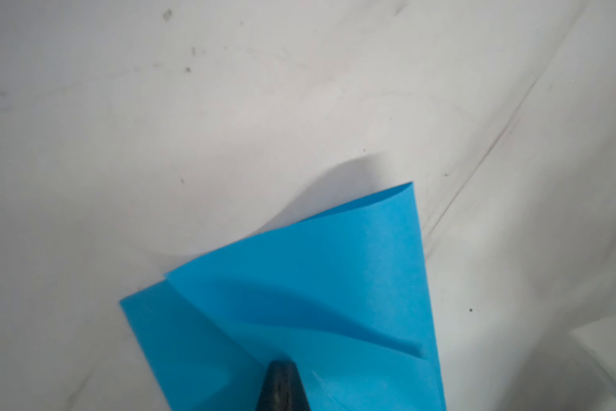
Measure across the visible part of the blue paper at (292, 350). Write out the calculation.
Physical span ≈ 10.6 cm
Edges: (155, 375), (433, 326)
Span in pixels = √((433 - 155)² + (375 - 326)²) = 282 px
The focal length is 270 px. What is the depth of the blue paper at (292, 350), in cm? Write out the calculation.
Distance from the camera = focal length × physical span / span in pixels = 270 × 10.6 / 282 = 10.1 cm
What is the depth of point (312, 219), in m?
0.091
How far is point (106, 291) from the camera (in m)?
0.078
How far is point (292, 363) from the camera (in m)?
0.093
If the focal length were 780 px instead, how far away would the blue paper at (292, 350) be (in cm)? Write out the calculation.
Distance from the camera = focal length × physical span / span in pixels = 780 × 10.6 / 282 = 29.3 cm
